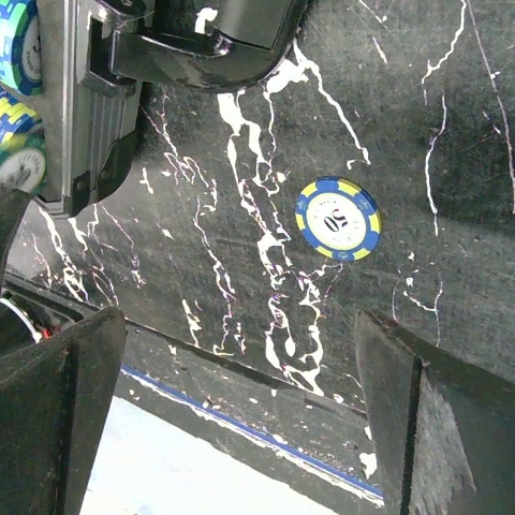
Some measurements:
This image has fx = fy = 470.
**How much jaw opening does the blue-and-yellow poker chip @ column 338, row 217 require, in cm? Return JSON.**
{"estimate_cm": 3.9}

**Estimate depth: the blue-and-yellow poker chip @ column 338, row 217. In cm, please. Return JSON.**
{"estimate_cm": 20.1}

